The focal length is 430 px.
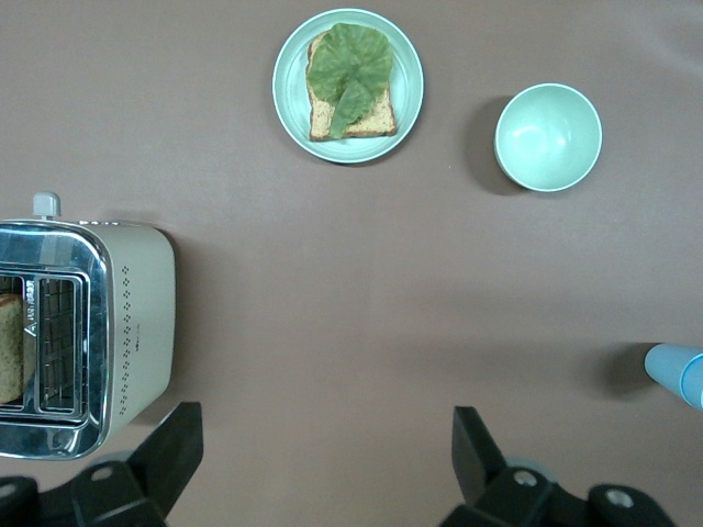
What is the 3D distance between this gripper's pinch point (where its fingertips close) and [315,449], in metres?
0.508

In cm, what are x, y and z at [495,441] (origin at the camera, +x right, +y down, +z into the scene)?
(20.9, 25.7, 62.6)

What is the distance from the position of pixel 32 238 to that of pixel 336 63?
40.4 centimetres

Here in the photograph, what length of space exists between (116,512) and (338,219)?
0.523 meters

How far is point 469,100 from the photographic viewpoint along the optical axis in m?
0.584

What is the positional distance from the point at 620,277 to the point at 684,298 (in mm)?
101

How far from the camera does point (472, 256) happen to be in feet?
1.977

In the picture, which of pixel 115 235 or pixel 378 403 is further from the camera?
pixel 378 403

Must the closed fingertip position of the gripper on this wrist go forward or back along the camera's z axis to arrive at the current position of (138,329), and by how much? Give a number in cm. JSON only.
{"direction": "forward", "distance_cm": 32.2}

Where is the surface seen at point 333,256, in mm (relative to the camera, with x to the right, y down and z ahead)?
(-30, -17, 602)

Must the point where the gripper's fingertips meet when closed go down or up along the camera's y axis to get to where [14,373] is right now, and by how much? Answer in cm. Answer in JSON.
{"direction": "down", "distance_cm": 4.6}

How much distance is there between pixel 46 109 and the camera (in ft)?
1.911

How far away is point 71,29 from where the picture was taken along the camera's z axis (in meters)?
0.573

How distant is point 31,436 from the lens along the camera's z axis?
1.452 feet

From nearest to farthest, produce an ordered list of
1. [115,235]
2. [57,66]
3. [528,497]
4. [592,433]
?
[528,497] < [115,235] < [57,66] < [592,433]

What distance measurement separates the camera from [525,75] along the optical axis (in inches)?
22.88

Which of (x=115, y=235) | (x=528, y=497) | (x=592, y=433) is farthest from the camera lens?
(x=592, y=433)

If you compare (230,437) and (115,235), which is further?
(230,437)

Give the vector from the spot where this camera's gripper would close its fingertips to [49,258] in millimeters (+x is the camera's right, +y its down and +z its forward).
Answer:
(-295, -72, 259)

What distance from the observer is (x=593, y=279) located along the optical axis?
606 millimetres

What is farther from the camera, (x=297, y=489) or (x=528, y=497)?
(x=297, y=489)

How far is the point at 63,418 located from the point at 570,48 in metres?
0.769

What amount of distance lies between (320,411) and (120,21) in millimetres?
609

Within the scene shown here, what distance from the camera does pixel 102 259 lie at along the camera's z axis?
426 millimetres

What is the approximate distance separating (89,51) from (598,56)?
0.696 meters

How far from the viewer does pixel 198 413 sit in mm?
149

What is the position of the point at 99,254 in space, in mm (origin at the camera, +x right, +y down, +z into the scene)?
(-257, -14, 426)
